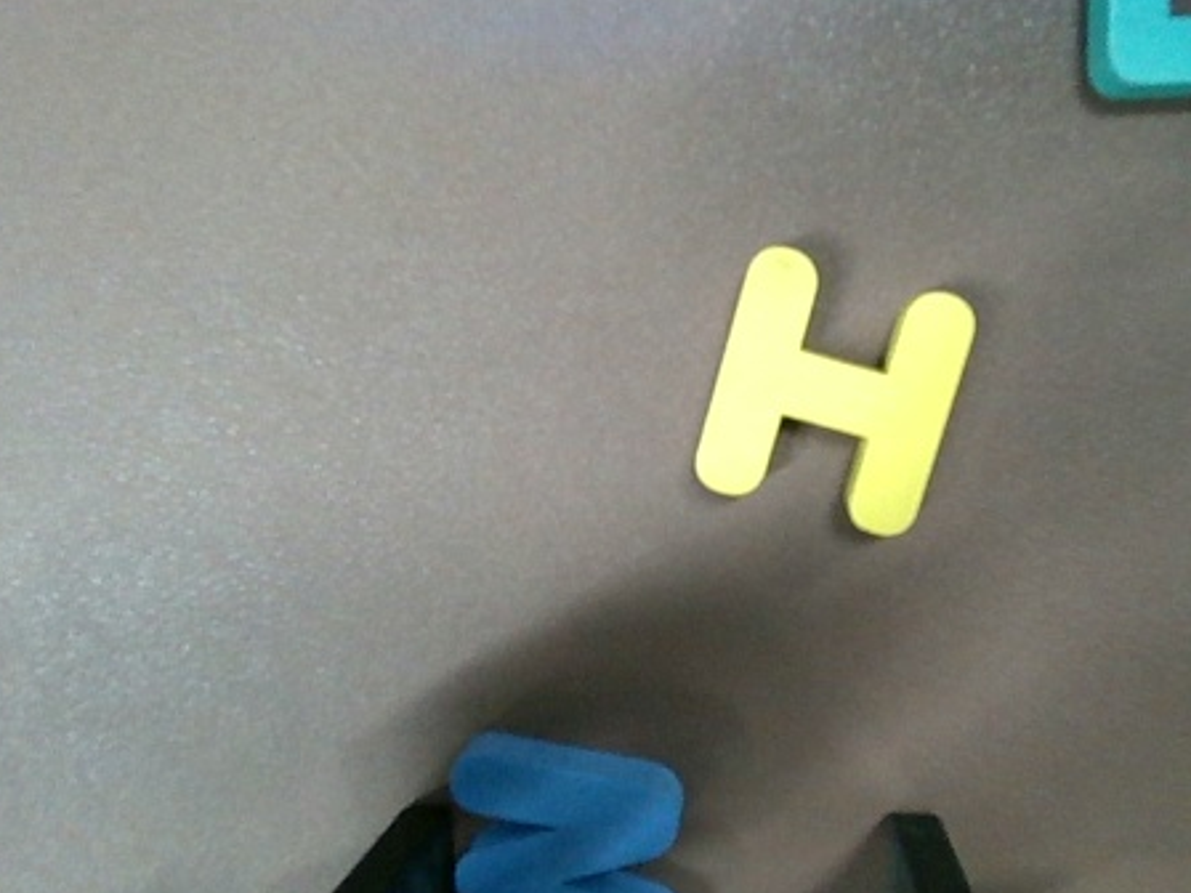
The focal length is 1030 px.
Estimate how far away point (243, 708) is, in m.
0.145
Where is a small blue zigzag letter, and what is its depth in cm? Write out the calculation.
Location: (580, 814)
Edge pixels: (459, 867), (650, 859)
Apparent size = √((650 − 459)² + (867 − 859)²) = 191 px
Real size ≈ 2.7 cm
Depth = focal length × real size ÷ apparent size = 1030 × 2.7 ÷ 191 = 14.6 cm
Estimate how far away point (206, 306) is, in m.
0.134
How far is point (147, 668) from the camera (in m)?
0.144
